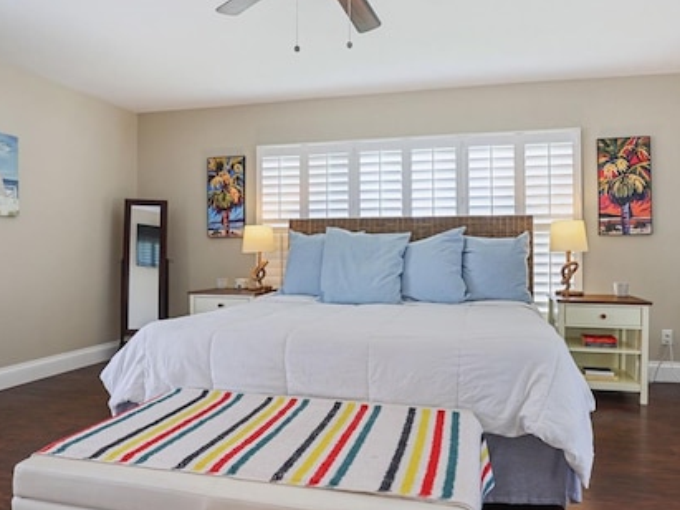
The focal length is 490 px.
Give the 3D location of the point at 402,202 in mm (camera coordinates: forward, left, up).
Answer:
(4309, -562, 446)

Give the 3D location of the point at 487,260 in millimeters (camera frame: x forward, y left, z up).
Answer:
(3272, -1004, -43)

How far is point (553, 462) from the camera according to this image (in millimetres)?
1839

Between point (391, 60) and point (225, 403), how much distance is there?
2.79m

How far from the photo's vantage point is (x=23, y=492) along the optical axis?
54.3 inches

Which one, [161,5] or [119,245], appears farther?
[119,245]

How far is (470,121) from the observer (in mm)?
4191

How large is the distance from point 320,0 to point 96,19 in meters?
1.40

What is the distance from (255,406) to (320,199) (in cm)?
294

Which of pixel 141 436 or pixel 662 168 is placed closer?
pixel 141 436

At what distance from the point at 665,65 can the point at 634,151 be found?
25.1 inches

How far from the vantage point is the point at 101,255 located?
4899 mm

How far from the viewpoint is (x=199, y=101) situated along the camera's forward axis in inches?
191

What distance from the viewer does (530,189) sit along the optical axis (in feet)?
13.2

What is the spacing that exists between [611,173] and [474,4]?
1.89 m

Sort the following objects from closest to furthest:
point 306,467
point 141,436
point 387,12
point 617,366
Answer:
point 306,467, point 141,436, point 387,12, point 617,366

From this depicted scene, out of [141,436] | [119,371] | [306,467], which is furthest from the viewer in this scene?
[119,371]

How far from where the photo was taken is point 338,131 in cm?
456

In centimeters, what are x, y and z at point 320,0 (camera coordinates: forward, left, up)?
(290, 10, 143)

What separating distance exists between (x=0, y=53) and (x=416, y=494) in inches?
167

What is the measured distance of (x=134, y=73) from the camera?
13.6ft

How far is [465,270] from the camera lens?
10.9 feet
